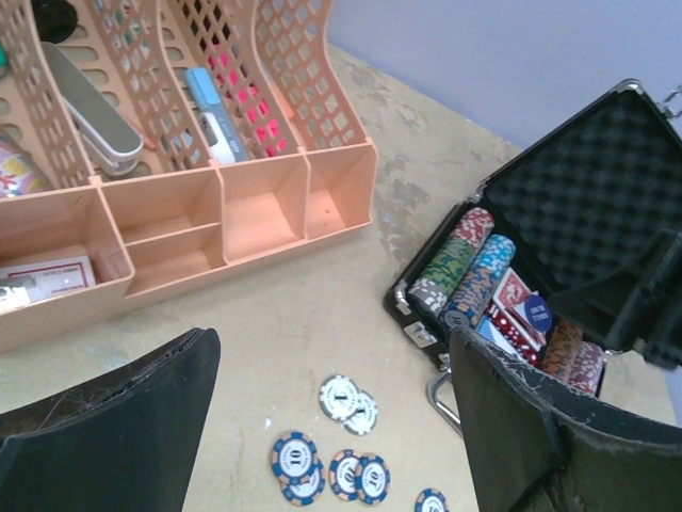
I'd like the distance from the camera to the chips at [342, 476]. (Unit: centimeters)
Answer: Approx. 38.4 cm.
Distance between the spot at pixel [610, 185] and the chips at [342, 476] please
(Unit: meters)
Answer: Approx. 0.424 m.
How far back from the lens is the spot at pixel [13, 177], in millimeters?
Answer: Approx. 296 mm.
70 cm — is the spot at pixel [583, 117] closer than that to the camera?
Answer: Yes.
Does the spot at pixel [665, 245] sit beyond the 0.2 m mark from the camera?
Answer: Yes.
